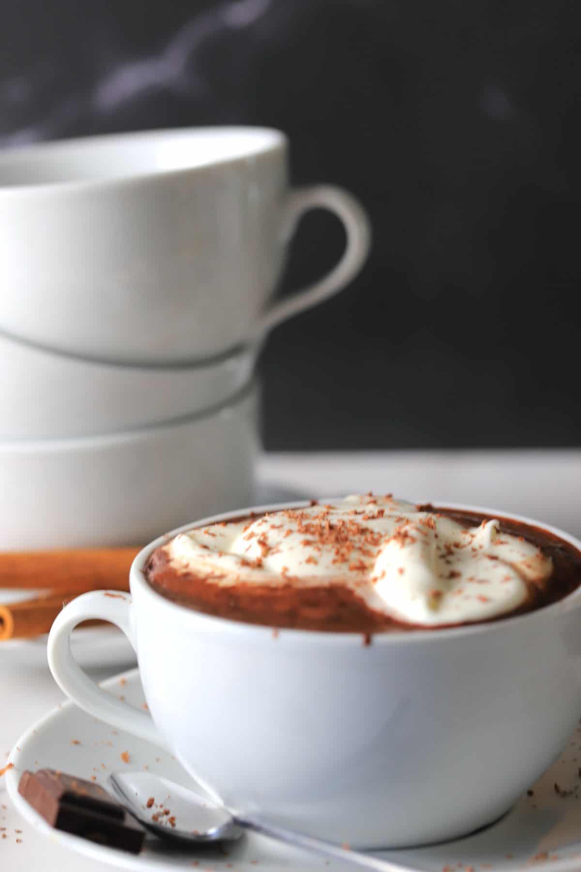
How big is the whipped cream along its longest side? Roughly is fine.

82 millimetres.

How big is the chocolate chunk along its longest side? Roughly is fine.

28 millimetres.

